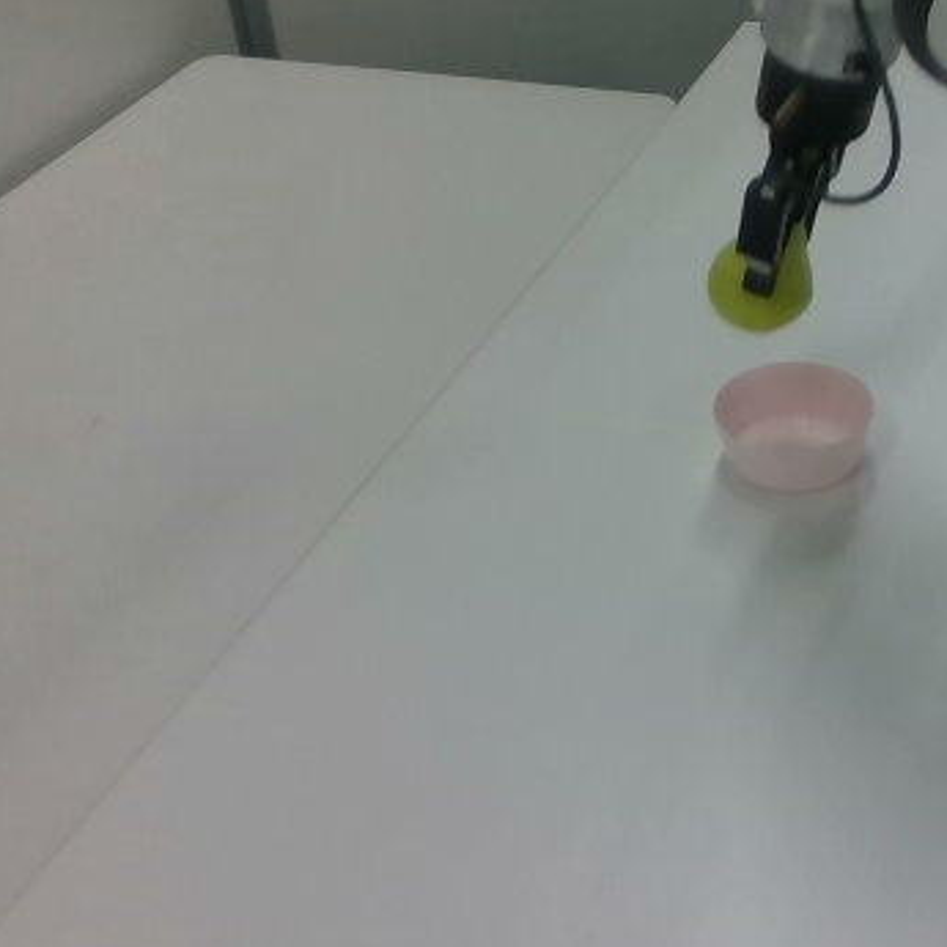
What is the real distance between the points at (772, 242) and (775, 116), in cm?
7.8
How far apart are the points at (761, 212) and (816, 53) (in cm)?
10.7
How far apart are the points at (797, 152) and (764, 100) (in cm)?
3.8
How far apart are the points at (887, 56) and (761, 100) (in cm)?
8.6
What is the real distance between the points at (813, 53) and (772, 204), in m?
0.10
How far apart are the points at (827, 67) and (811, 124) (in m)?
0.04
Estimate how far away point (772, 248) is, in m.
1.06
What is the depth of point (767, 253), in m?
1.07
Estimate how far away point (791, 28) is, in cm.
98.3
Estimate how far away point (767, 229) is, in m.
1.05
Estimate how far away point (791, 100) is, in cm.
102.0
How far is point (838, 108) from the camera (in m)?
1.02
